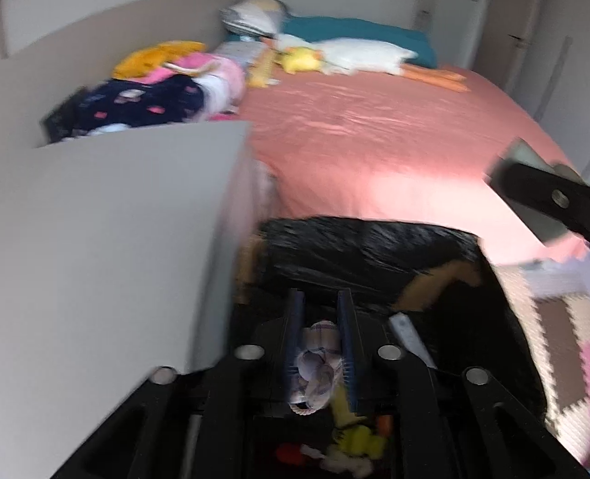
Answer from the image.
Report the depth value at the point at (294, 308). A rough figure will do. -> Maybe 4 inches.
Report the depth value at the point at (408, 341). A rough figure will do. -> Maybe 17 inches.
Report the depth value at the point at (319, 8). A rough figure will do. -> Maybe 78 inches.
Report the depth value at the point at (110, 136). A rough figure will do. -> Maybe 14 inches.
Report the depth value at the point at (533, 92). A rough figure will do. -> Maybe 58 inches.
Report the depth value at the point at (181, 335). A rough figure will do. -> Maybe 7 inches.
